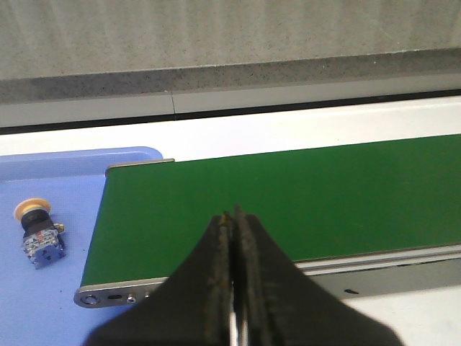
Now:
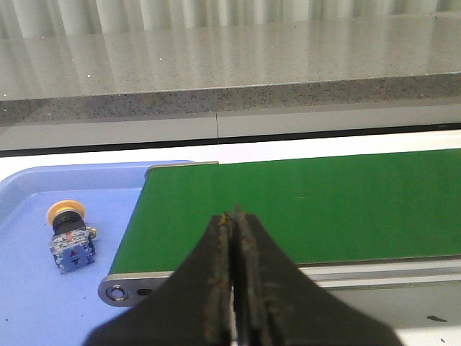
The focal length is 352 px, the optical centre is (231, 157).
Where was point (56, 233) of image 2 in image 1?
[27, 234]
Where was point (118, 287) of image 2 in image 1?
[91, 295]
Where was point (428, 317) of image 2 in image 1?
[344, 290]
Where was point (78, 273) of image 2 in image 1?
[52, 267]
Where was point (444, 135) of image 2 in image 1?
[380, 109]
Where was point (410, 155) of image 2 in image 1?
[343, 148]
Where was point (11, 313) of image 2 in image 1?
out of view
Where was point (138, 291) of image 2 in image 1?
[109, 297]
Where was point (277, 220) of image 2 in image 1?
hidden
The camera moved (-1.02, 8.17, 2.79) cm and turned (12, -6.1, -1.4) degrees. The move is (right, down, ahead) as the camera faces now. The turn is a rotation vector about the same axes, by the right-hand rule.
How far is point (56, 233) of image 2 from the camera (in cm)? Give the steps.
In image 1: (27, 234)
Lens distortion: small
Without the rotation = (27, 234) rotated by (-12, 6.1, 1.4) degrees = (60, 305)
Shift in y = 305 - 233 = 72 px
Pixels from centre = 305 - 157 = 148 px
Depth = (focal length · move down - pixels from centre · move ahead) / shift = (352 · 8.17 - 148 · 2.79) / 72 = (2875.84 - 412.92) / 72 = 2462.92 / 72 = 34.2 cm
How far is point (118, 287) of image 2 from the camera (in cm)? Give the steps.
In image 1: (91, 295)
Lens distortion: small
Without the rotation = (91, 295) rotated by (-12, 6.1, 1.4) degrees = (116, 378)
Shift in y = 378 - 287 = 91 px
Pixels from centre = 378 - 157 = 221 px
Depth = (focal length · move down - pixels from centre · move ahead) / shift = (352 · 8.17 - 221 · 2.79) / 91 = (2875.84 - 616.59) / 91 = 2259.25 / 91 = 24.8 cm
